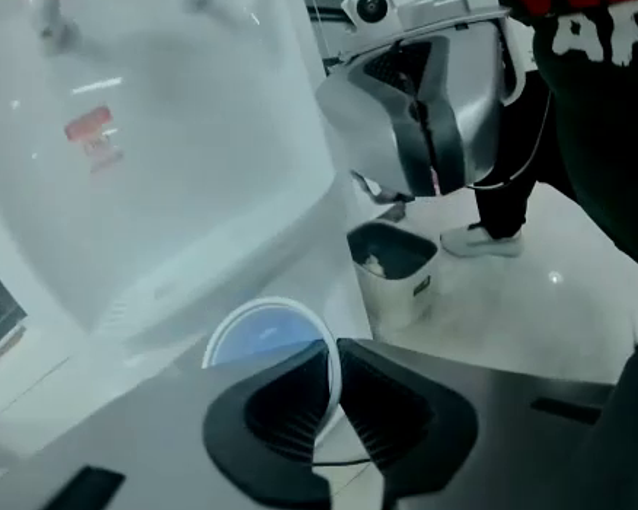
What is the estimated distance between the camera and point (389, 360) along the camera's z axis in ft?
0.249

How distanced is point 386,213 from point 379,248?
0.750 feet

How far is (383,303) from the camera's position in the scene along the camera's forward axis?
527mm

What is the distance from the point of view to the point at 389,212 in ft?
2.706

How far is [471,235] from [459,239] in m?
0.044

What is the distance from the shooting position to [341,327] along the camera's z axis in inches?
16.46

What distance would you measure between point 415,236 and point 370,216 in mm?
233

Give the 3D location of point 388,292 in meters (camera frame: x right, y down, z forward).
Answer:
(0.159, 0.087, 0.492)

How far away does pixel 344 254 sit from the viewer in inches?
14.15

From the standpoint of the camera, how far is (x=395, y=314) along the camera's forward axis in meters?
0.530

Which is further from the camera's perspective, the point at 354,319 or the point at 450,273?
the point at 450,273

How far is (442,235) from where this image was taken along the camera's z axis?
2.306 ft

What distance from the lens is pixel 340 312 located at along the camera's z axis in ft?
1.322

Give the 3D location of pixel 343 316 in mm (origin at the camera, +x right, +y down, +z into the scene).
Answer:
(45, 119, 412)

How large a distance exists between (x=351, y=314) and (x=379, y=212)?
485 millimetres

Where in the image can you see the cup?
(261, 335)
